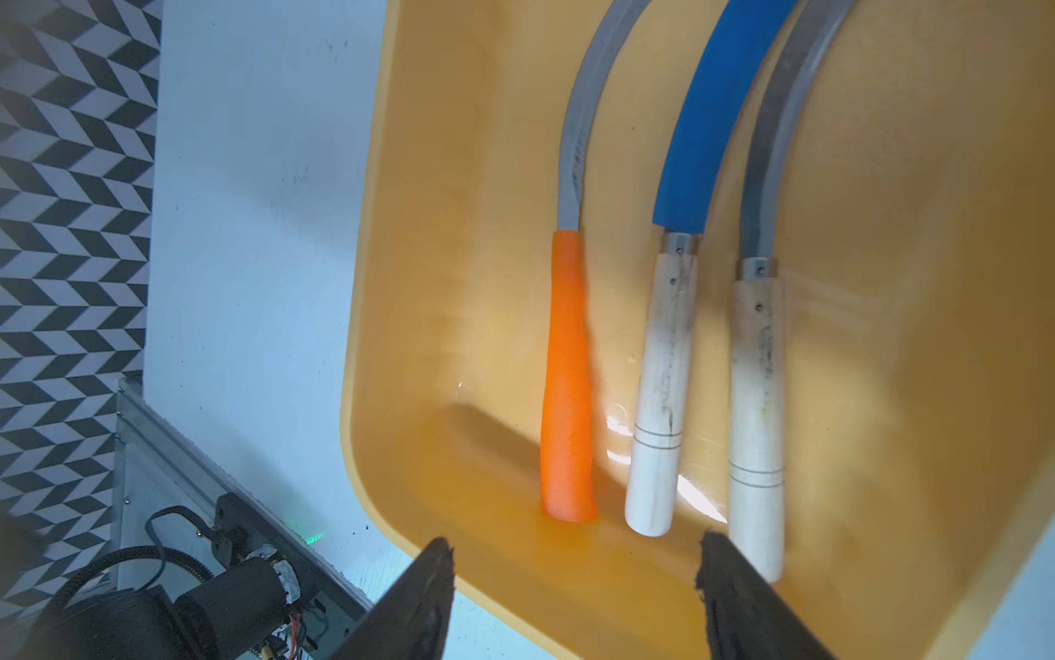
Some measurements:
Input: Measured horizontally, which is nearer the right border of the photo: the wood-handled sickle at pixel (756, 383) or the orange-handled sickle at pixel (569, 502)?
Output: The wood-handled sickle.
Input: If the arm adds an item to the right end of the row formed by the wood-handled sickle at pixel (756, 383) and the orange-handled sickle at pixel (569, 502), which one does it go next to, the wood-handled sickle at pixel (756, 383) or the orange-handled sickle at pixel (569, 502)?
Output: The wood-handled sickle.
